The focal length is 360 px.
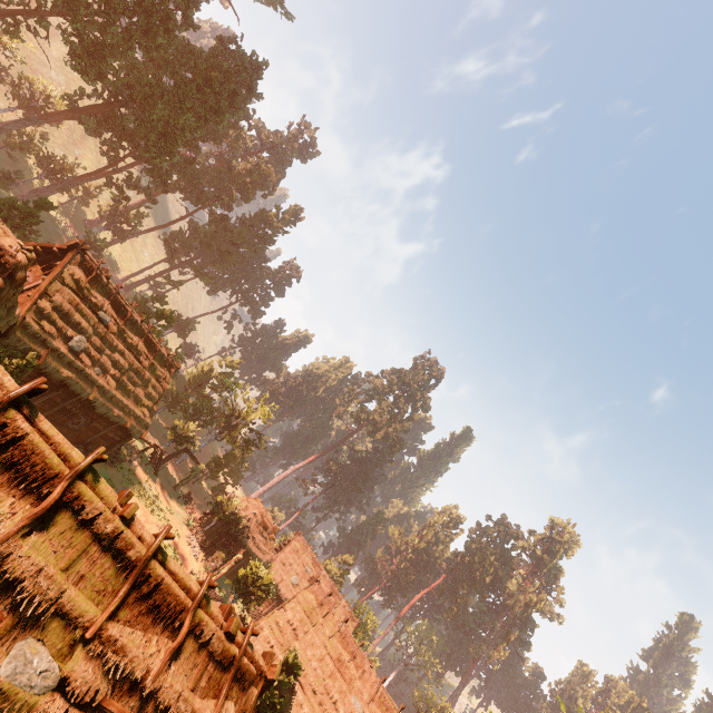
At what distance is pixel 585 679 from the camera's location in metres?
78.8

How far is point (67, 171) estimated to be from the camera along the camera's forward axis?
42.4 meters

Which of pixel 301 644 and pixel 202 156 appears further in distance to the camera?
pixel 202 156

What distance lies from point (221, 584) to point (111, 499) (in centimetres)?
3323

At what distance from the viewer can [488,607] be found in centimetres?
7431

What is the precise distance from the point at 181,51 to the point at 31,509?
46.5 meters

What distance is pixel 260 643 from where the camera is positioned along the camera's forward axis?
2116 cm

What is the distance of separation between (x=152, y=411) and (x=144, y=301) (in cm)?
2337

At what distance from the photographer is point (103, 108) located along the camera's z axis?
35781mm

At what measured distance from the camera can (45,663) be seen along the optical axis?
225 inches

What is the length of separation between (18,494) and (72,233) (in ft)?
188

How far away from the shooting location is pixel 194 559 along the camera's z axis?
31422mm

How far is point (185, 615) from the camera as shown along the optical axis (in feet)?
25.7

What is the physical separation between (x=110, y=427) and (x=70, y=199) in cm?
4398

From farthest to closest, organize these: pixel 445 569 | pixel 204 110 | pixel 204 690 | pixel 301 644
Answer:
pixel 445 569, pixel 204 110, pixel 301 644, pixel 204 690

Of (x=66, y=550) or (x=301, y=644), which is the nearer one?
(x=66, y=550)

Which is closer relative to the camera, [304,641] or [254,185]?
[304,641]

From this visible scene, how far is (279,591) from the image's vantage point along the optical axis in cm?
3862

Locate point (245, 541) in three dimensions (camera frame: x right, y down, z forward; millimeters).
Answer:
(-11408, 19089, 36688)

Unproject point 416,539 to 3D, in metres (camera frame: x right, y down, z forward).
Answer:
(13.13, 40.39, 78.56)

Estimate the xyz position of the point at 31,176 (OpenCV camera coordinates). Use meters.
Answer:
(-41.87, -23.20, 45.97)

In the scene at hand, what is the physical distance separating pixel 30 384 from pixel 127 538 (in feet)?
11.4

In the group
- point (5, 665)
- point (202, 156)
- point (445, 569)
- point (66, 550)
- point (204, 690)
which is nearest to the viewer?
point (5, 665)
